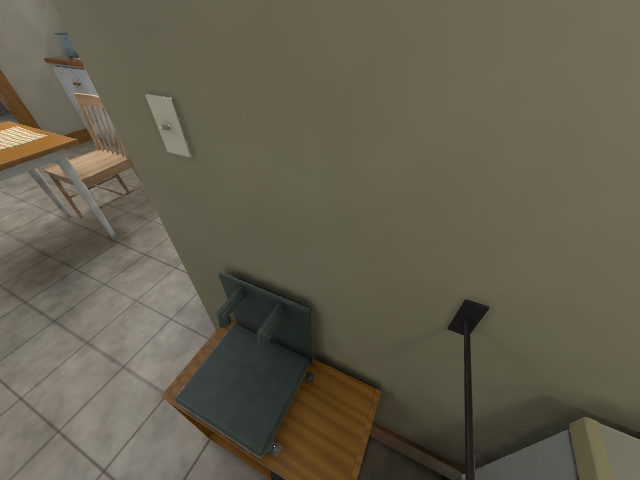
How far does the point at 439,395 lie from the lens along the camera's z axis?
2.349ft

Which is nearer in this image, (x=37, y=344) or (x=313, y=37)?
(x=313, y=37)

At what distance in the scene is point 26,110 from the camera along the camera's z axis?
2.97 metres

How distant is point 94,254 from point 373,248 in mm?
2296

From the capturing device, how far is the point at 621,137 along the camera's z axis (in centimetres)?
26.4

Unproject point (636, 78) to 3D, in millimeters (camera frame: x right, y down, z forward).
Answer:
(284, -145, 237)

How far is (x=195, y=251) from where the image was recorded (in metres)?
0.82

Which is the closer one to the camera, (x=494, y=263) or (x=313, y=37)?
(x=313, y=37)

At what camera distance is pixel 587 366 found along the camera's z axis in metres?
0.45

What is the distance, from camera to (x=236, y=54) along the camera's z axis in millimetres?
384

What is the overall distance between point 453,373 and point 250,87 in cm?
72.8

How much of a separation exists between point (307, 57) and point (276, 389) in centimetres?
79.7

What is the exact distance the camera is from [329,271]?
59.6cm

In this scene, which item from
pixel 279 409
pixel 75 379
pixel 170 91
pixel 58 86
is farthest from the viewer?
pixel 58 86

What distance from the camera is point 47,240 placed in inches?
81.66

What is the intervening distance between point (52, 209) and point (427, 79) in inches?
129.13

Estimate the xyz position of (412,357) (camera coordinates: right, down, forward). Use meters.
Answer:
(0.231, 0.293, 0.661)

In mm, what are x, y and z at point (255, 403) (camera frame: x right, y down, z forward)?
(-180, 455, 738)

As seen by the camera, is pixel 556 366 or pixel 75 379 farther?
pixel 75 379

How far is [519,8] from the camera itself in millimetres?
242

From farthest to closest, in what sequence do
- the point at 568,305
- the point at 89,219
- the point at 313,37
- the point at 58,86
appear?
the point at 58,86
the point at 89,219
the point at 568,305
the point at 313,37

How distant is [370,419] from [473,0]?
896 mm

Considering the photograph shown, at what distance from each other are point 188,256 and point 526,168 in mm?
884
